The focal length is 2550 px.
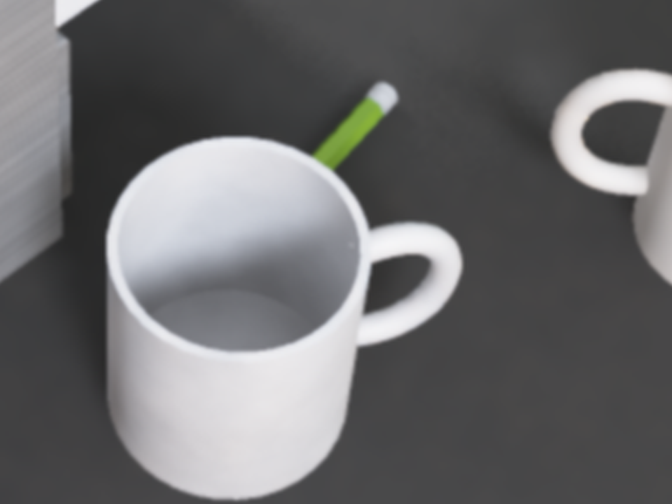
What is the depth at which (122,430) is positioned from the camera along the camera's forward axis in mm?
868

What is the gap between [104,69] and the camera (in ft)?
3.142

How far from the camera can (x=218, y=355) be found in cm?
78.8

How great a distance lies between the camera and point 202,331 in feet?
2.941

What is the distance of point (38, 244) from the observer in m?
0.908

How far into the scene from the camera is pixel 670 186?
2.925 ft

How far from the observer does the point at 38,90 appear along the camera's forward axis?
0.831m

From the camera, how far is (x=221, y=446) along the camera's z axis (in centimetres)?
83.5
